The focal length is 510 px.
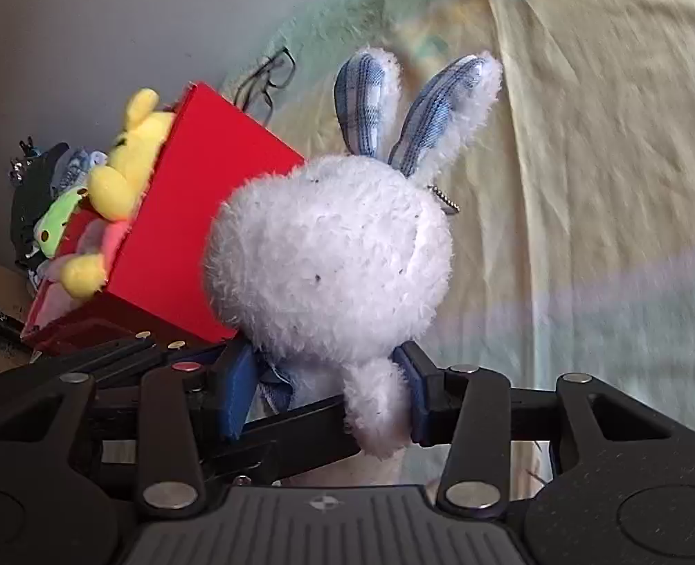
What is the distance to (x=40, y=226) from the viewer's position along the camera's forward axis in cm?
73.7

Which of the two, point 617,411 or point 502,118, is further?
point 502,118

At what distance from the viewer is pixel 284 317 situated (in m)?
0.116

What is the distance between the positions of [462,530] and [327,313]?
0.219ft

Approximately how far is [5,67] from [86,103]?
219mm

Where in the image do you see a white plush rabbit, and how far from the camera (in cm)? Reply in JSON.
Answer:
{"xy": [333, 254], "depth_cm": 11.4}

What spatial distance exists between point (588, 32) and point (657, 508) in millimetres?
303

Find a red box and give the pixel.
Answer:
[202, 220]

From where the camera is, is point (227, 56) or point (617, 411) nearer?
point (617, 411)

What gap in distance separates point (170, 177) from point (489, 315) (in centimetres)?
23.1

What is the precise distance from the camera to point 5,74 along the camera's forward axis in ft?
2.929

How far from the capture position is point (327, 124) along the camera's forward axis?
465 mm

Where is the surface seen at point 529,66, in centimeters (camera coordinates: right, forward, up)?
(12.0, 30.0, 13.6)

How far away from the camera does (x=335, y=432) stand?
0.117 meters

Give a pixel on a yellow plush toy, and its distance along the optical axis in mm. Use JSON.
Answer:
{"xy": [118, 178], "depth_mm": 330}

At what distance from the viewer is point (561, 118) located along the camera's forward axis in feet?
0.864

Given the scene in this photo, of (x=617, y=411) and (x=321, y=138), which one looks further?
(x=321, y=138)

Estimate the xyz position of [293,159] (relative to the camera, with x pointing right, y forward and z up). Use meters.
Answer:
(-0.047, 0.437, 0.106)

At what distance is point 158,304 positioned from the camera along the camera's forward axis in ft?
1.035

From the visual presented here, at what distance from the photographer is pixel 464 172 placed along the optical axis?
0.305 m
